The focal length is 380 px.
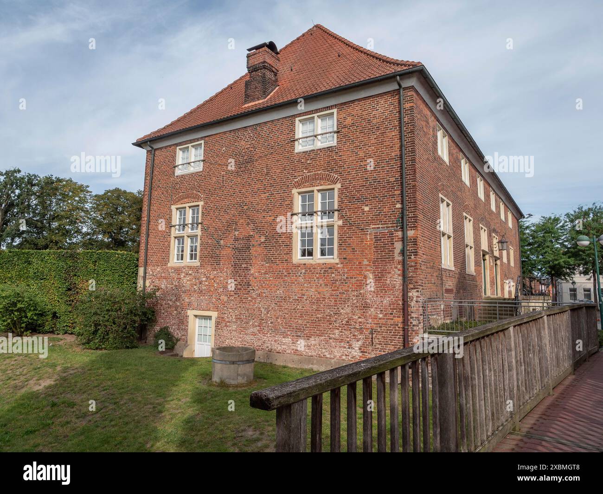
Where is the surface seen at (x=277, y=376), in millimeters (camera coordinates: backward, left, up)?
(-9844, 614, -3338)

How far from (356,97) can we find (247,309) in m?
7.21

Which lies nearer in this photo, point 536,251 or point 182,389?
point 182,389

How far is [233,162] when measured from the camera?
13320mm

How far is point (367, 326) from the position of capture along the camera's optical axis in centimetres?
996

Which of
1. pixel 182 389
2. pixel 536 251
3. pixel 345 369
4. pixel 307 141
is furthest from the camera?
pixel 536 251

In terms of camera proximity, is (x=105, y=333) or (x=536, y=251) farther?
(x=536, y=251)

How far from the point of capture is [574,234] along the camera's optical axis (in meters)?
31.5

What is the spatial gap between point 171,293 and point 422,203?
31.0ft

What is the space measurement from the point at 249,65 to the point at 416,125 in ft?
23.4

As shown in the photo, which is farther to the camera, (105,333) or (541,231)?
(541,231)

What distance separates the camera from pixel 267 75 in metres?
13.8

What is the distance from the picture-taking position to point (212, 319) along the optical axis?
12992 millimetres

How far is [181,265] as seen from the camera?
14078 mm

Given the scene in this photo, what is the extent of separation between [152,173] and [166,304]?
5469 mm

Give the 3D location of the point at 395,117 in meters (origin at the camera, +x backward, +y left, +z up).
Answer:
(-10.34, -2.54, 3.51)

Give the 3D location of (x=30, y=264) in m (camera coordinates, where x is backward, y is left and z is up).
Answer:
(-16.09, 11.39, -0.74)

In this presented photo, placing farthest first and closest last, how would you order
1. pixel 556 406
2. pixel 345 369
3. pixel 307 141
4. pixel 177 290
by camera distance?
pixel 177 290
pixel 307 141
pixel 556 406
pixel 345 369

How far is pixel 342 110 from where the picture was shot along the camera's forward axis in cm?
1123

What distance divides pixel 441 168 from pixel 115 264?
12.9m

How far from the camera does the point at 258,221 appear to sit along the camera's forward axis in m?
12.3

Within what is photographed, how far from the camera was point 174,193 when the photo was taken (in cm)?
1484

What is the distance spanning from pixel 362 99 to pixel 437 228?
171 inches
